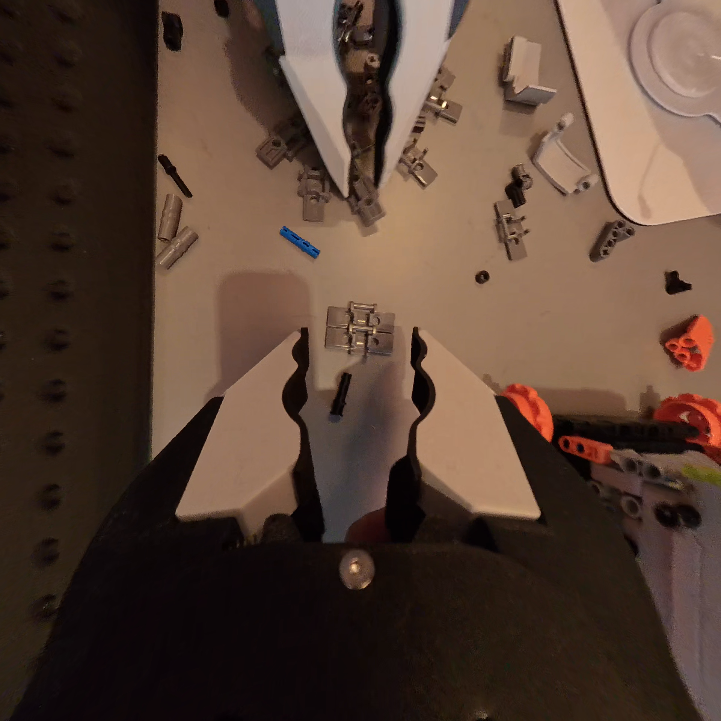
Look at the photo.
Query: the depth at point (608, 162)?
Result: Close to 20.5 cm.
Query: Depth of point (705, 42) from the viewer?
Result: 21.4 cm or so.
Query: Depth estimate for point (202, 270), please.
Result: Point (202, 270) sits about 16.1 cm away.
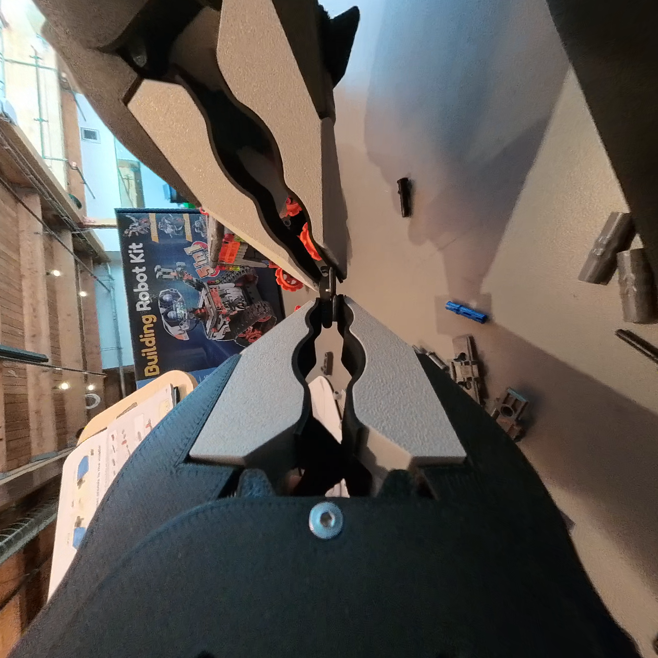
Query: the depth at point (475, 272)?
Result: Close to 14.9 cm.
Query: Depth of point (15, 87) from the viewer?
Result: 432.4 cm or so.
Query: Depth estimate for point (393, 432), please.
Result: Point (393, 432) sits about 6.9 cm away.
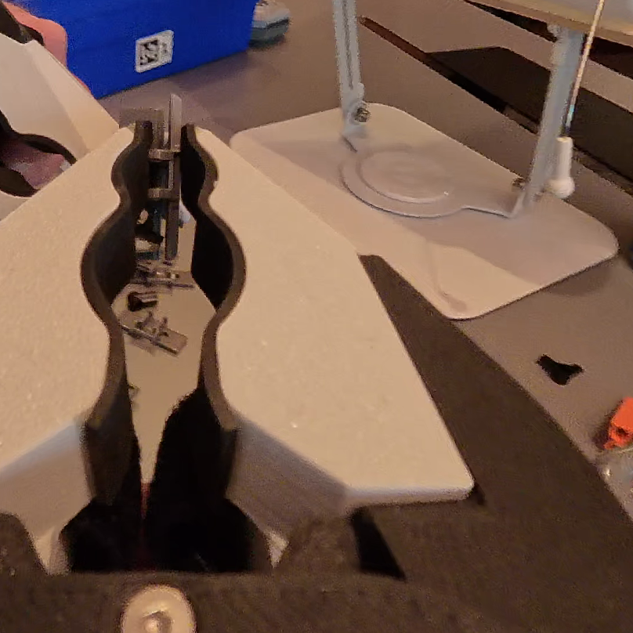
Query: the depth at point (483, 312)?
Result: Close to 37.3 cm.
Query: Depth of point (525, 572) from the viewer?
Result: 6.9 cm or so.
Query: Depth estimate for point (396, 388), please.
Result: Point (396, 388) sits about 8.1 cm away.
